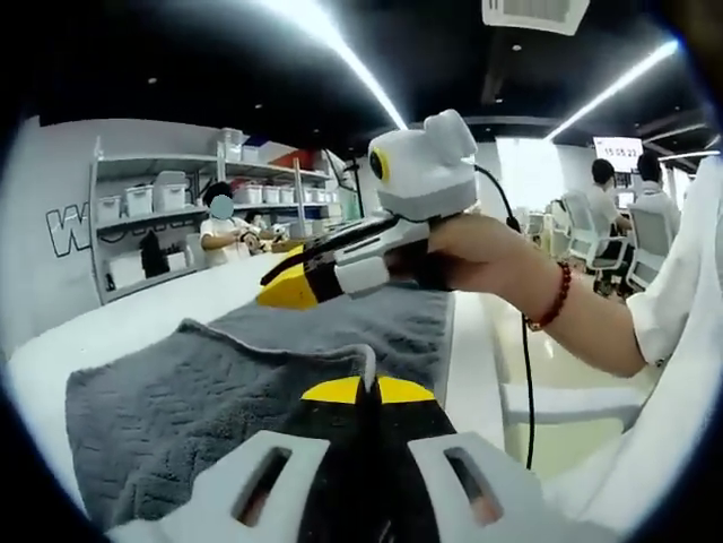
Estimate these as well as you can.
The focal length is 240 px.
Query: Compute the depth of the surface at (467, 312) in camera coordinates. In millimetres, please.
Result: Approximately 273mm
Query: Compare the surface at (202, 218) with the surface at (269, 201): which one is closer to the camera?
Result: The surface at (202, 218)
Query: Guess how far the surface at (371, 265) is from the lens. In millimetres, please.
Result: Approximately 153mm
Query: Need to know if the surface at (489, 252) is further from the camera than the surface at (341, 102). Yes or no?
Result: No
Query: How far from the camera would you say the surface at (469, 231) is (millimetres)?
Result: Approximately 160mm
